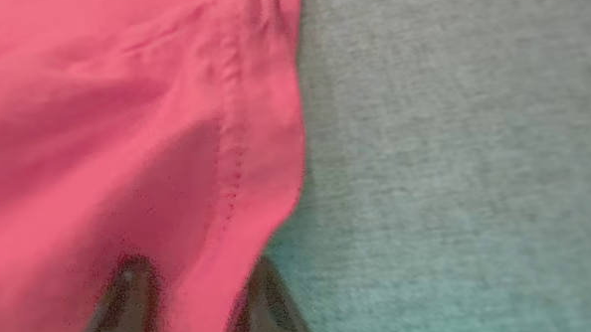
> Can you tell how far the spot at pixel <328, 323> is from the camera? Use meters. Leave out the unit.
0.094
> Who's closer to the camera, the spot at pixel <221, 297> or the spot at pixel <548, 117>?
spot at pixel <221, 297>
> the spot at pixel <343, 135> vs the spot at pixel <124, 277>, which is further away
spot at pixel <343, 135>
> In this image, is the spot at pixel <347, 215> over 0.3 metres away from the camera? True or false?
False
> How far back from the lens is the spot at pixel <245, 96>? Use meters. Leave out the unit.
0.112
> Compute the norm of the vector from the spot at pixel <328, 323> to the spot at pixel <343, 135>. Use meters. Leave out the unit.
0.044
